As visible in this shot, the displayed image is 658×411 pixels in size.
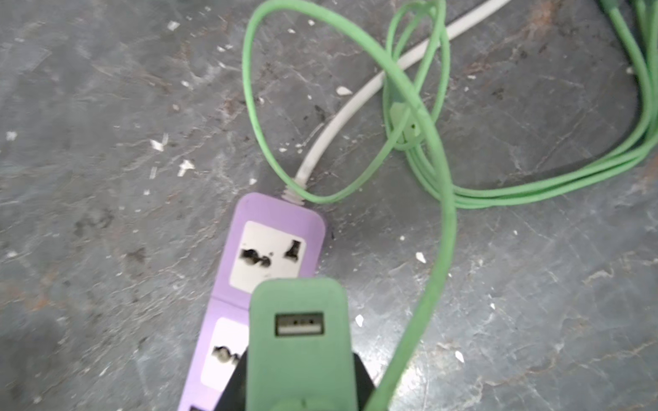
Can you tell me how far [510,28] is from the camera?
175mm

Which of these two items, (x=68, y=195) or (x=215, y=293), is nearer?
(x=215, y=293)

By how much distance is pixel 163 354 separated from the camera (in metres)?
0.175

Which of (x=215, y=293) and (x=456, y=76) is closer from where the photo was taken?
(x=215, y=293)

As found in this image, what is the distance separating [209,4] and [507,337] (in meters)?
0.266

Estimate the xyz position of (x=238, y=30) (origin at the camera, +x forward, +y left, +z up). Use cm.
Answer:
(17.9, 6.0, 10.8)

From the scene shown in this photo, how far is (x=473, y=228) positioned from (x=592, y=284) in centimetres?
6.8

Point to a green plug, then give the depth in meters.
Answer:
(297, 344), 0.068 meters

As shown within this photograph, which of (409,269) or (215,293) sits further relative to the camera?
(409,269)

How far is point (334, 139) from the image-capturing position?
0.578ft

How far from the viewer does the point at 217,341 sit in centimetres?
14.5

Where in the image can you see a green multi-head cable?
[644, 81]

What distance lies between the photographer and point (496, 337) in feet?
0.560

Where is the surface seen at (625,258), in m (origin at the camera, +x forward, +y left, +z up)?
(0.170, -0.162, -0.027)

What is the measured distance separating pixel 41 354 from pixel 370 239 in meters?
0.233

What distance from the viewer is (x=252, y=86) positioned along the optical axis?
7.01 inches

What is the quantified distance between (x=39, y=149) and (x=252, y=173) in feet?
0.508

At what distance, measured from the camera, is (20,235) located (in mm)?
180

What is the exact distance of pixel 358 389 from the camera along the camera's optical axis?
0.249 feet
